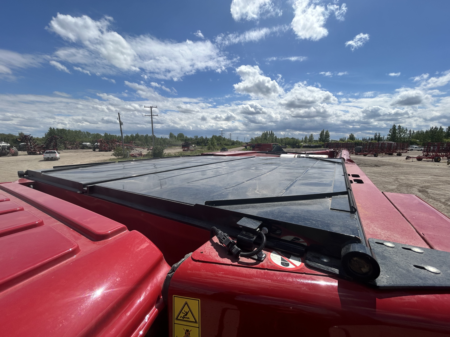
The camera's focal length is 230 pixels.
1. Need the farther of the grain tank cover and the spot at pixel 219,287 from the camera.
The grain tank cover.
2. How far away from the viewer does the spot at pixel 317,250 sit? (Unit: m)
Approx. 1.27 m.
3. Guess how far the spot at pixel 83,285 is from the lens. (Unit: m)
Approx. 1.22 m.
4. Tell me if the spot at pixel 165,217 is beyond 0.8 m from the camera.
Yes.
